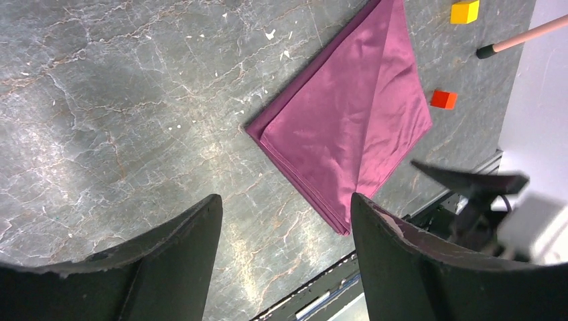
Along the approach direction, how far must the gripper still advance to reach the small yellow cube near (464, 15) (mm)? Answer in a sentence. To be level with the small yellow cube near (464, 15), the gripper must still advance 330 mm.
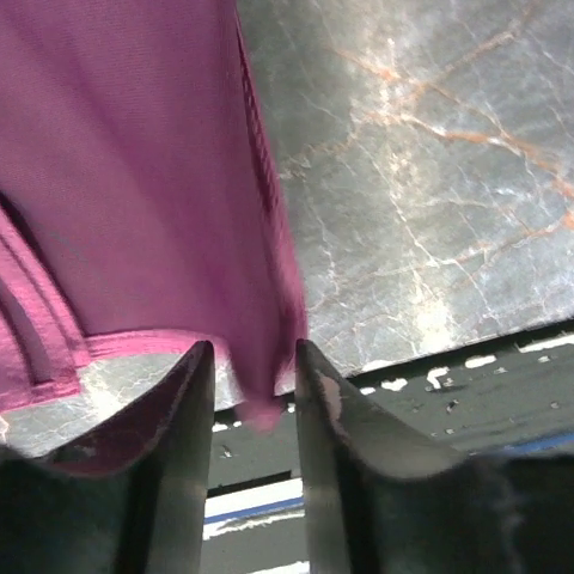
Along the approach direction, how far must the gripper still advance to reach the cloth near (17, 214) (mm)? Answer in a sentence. To be level with the cloth near (17, 214), the gripper must still advance 35 mm.
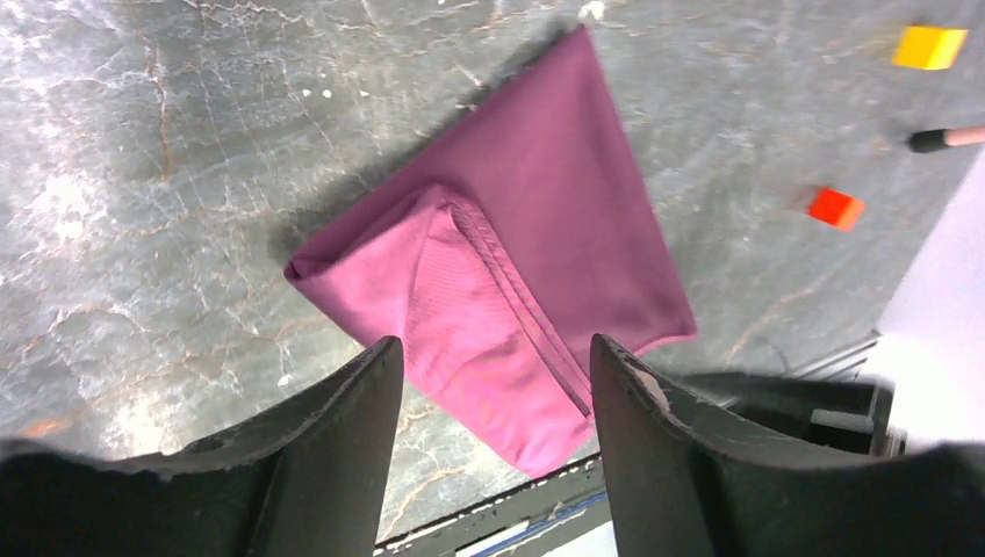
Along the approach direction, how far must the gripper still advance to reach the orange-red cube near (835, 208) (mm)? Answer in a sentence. To be level with the orange-red cube near (835, 208), the gripper must still advance 217 mm.
